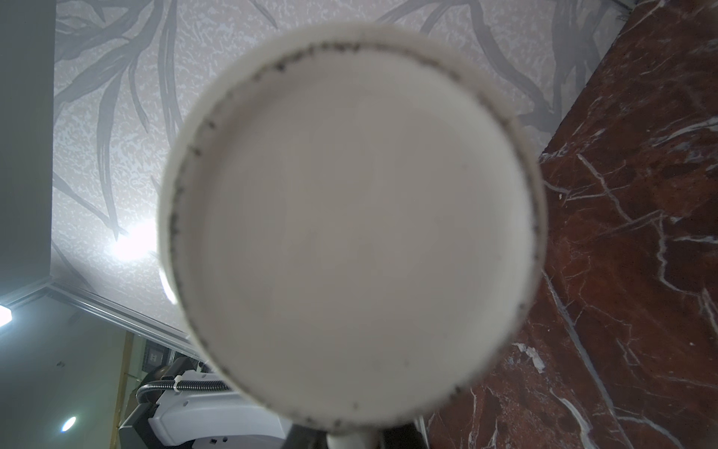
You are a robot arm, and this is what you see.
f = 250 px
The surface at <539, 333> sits 31 centimeters from the camera.
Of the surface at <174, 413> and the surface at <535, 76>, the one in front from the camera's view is the surface at <174, 413>.
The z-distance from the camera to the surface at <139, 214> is 61 centimeters.
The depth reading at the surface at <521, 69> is 46 centimeters.
